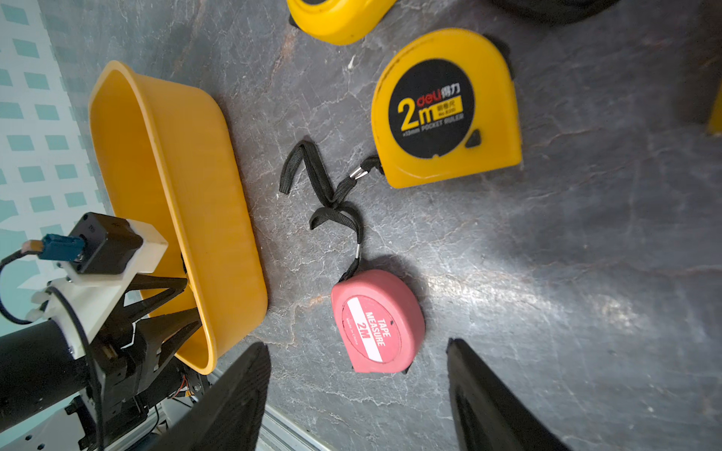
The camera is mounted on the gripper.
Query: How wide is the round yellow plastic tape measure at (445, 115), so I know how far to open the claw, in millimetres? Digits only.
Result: 56
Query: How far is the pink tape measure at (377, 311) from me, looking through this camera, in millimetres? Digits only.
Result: 152
